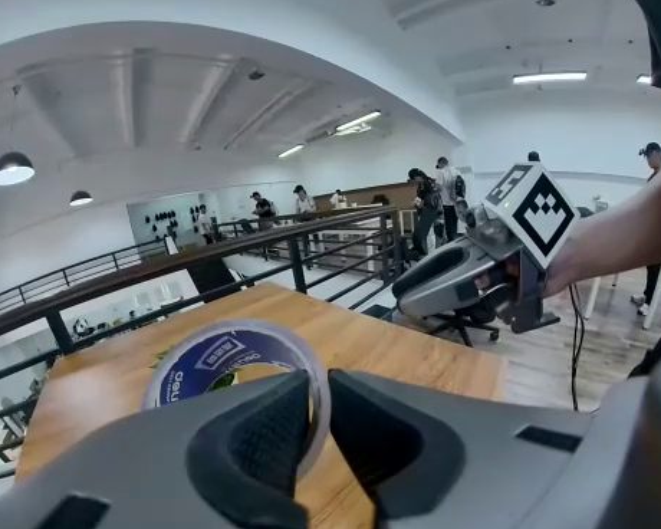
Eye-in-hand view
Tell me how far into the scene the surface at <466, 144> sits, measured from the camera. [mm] I'd estimate 3906 mm.
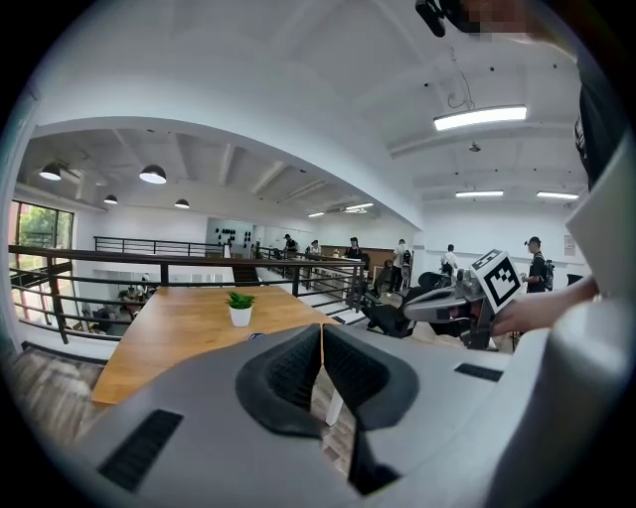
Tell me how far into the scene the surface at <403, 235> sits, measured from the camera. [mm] I'd estimate 4801 mm.
